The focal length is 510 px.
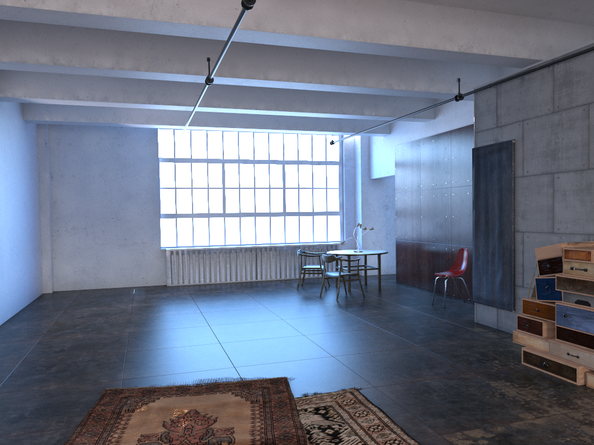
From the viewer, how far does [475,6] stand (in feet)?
19.4

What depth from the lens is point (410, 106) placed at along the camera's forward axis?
396 inches

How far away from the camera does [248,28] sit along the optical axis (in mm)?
5183

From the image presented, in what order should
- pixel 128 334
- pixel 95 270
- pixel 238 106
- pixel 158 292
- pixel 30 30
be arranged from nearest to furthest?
pixel 30 30 < pixel 128 334 < pixel 238 106 < pixel 158 292 < pixel 95 270

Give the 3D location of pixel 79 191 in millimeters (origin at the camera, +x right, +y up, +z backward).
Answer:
(-5327, 941, -11442)

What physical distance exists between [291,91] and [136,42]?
3287 mm

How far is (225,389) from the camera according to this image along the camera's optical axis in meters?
4.62

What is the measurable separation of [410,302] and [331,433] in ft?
18.9

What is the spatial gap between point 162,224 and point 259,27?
25.6 ft

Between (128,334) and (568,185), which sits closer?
(568,185)

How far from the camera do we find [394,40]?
18.7ft

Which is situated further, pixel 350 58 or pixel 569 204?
pixel 350 58

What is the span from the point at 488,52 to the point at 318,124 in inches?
228

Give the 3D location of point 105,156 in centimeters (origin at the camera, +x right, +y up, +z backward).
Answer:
(-482, 175, -1160)

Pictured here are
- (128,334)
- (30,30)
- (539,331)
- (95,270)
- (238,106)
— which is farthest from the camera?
(95,270)

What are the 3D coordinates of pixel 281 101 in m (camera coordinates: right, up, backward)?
(-0.68, 2.38, -9.22)

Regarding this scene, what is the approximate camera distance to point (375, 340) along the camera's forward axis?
21.2 feet

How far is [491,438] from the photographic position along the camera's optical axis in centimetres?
360

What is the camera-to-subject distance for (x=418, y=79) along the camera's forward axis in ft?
25.8

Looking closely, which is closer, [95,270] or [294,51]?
[294,51]

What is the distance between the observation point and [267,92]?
9139 mm

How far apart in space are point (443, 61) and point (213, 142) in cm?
637

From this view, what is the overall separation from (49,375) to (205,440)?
8.45 feet
